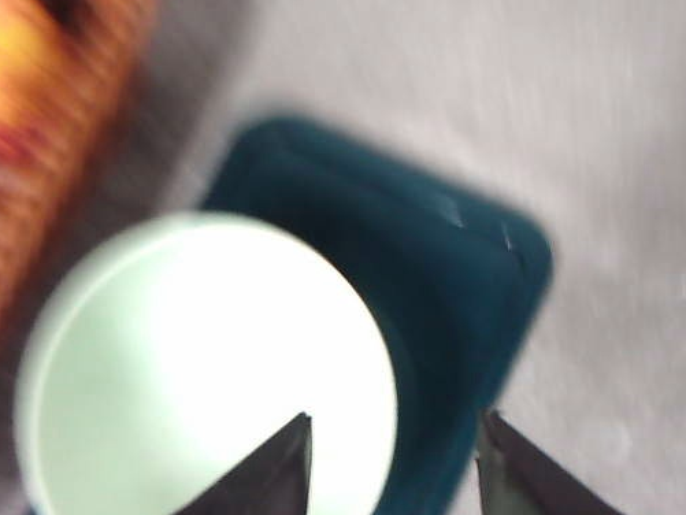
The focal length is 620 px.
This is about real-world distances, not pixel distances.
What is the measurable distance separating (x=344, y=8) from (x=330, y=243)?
0.392 feet

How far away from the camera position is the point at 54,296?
0.31 m

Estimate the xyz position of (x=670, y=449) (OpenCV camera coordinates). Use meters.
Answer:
(0.134, 0.079, 0.243)

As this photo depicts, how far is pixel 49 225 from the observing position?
0.29 meters

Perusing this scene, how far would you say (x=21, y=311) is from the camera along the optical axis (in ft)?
1.01

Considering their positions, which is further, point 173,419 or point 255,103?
point 255,103

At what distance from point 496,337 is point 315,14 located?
18.3 centimetres

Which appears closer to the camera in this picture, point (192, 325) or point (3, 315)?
point (192, 325)

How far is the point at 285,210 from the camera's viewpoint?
0.29 m

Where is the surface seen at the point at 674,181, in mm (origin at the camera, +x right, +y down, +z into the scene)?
(147, -34, 267)

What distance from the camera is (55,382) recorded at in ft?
0.77

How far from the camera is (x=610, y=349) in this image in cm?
25.7

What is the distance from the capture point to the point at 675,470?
0.24m

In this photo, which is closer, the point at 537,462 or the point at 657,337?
the point at 537,462

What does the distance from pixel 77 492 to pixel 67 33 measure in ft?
0.63

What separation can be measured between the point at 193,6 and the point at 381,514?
0.26 metres

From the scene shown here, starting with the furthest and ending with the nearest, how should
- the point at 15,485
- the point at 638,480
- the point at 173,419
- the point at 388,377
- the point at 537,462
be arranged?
the point at 15,485
the point at 173,419
the point at 638,480
the point at 388,377
the point at 537,462

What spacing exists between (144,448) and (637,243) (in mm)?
228

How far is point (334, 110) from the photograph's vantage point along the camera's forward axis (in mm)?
304

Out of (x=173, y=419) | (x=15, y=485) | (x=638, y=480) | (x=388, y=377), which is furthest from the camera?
(x=15, y=485)

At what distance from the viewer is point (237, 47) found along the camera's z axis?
1.051ft

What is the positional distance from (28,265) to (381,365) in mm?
176

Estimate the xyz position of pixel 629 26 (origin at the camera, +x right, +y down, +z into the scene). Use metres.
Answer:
(0.134, -0.108, 0.286)
